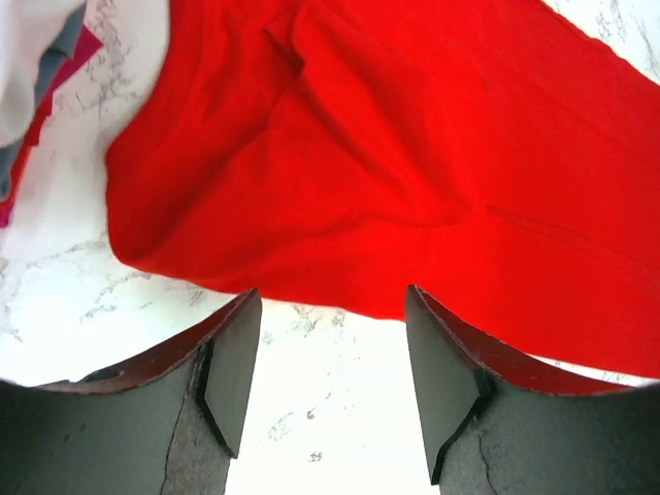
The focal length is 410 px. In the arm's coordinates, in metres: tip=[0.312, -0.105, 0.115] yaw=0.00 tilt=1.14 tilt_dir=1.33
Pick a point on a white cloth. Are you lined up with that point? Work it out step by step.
White cloth: pixel (31, 23)
Going straight down, the gripper lands at: (255, 311)
Error right in the image ~ -0.093 m
Error up in the image ~ 0.061 m
Image right, in the arm's axes = (cos(yaw), sin(yaw)) = (cos(0.00), sin(0.00)) = (1.000, 0.000)
Image up, in the arm's axes = (-sin(yaw), cos(yaw)) = (0.000, 1.000)
Move = error right * image right + error up * image up = -0.093 * (1.000, 0.000) + 0.061 * (0.000, 1.000) = (-0.093, 0.061) m
Target = tip + move = (0.312, -0.105) + (-0.093, 0.061) = (0.219, -0.044) m
Distance to move = sqrt((-0.093)**2 + 0.061**2) = 0.111 m
Lined up (within 0.02 m)? 0.111 >= 0.02, so no
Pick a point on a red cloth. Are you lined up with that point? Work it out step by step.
Red cloth: pixel (331, 152)
Going straight down, the gripper lands at: (255, 311)
Error right in the image ~ 0.046 m
Error up in the image ~ 0.106 m
Image right, in the arm's axes = (cos(yaw), sin(yaw)) = (cos(0.00), sin(0.00)) = (1.000, 0.000)
Image up, in the arm's axes = (-sin(yaw), cos(yaw)) = (0.000, 1.000)
Move = error right * image right + error up * image up = 0.046 * (1.000, 0.000) + 0.106 * (0.000, 1.000) = (0.046, 0.106) m
Target = tip + move = (0.312, -0.105) + (0.046, 0.106) = (0.358, 0.001) m
Distance to move = sqrt(0.046**2 + 0.106**2) = 0.116 m
Lined up (within 0.02 m)? 0.116 >= 0.02, so no
